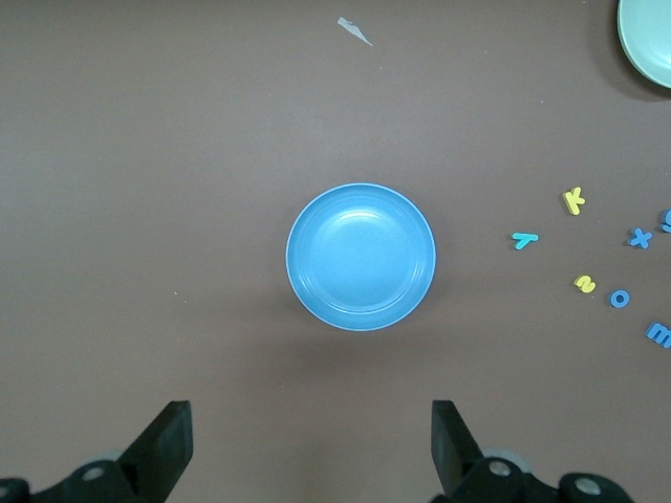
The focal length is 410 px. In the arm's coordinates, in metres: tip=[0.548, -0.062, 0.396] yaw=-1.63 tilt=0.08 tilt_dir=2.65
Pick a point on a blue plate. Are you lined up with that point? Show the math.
Blue plate: at (360, 246)
Spot straight below the gripper: (340, 256)
Offset right in the picture ≈ 0.026 m
Offset up in the picture ≈ 0.012 m
Picture right, in the arm's axes = (cos(yaw), sin(yaw)) = (cos(-1.63), sin(-1.63)) = (-0.059, -0.998)
Picture up, in the arm's axes = (-sin(yaw), cos(yaw)) = (0.998, -0.059)
Move = offset right × picture right + offset up × picture up = 0.026 × (-0.059, -0.998) + 0.012 × (0.998, -0.059) = (0.010, -0.027) m
Target = tip + move = (0.548, -0.062) + (0.010, -0.027) = (0.558, -0.089) m
Length of the move = √(0.010² + (-0.027)²) = 0.029 m
Lined up (within 0.02 m)? 0.029 ≥ 0.02, so no
